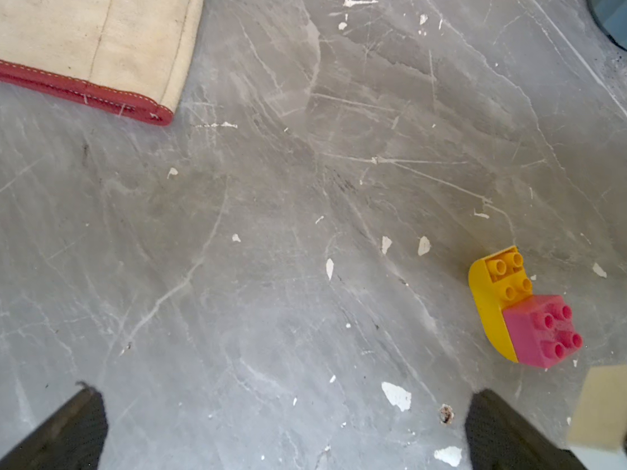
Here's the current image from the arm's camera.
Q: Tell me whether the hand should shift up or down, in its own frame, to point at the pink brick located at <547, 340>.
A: down
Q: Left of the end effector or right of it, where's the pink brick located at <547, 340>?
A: right
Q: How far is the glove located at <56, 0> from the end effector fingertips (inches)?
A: 8.5
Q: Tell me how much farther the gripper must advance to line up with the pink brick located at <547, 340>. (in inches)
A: 3.9
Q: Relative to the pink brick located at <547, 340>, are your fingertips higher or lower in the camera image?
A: lower
